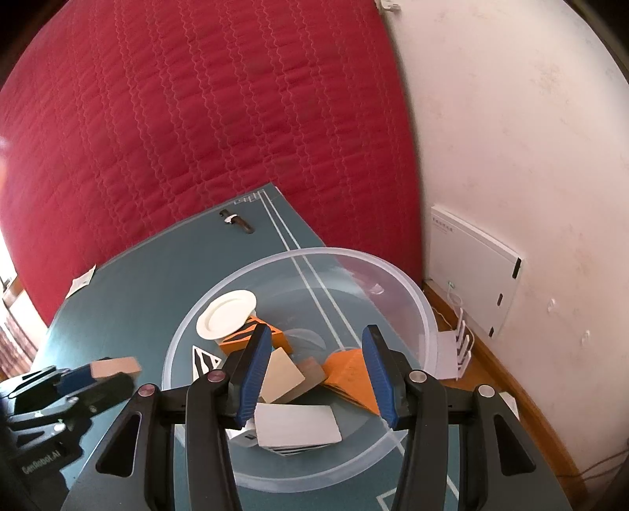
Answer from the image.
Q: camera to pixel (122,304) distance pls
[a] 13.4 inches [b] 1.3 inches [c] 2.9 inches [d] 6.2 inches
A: [a]
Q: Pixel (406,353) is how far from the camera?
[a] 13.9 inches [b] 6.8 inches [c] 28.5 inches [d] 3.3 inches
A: [b]
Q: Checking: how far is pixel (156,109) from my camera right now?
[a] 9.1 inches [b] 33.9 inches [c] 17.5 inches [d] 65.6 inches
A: [c]
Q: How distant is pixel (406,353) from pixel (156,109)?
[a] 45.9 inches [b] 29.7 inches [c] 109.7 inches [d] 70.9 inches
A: [b]
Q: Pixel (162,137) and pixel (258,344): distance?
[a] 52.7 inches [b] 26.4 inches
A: [b]
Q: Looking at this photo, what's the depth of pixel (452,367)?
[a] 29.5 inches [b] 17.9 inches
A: [a]
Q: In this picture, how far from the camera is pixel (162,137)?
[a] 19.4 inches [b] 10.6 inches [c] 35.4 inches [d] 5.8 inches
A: [a]
